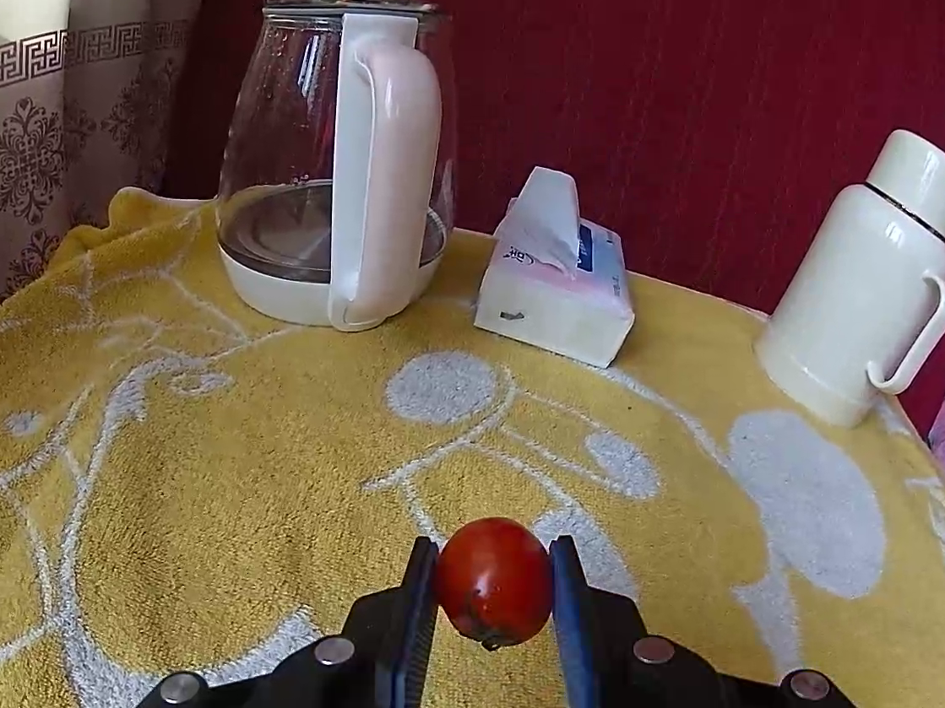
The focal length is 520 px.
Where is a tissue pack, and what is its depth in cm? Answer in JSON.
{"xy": [557, 285], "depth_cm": 29.6}
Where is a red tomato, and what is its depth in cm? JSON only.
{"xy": [493, 580], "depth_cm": 10.5}
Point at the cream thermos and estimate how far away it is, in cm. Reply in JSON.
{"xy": [860, 277], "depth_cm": 30.7}
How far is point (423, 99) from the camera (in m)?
0.173
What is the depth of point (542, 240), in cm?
32.0
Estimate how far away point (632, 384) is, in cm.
32.0
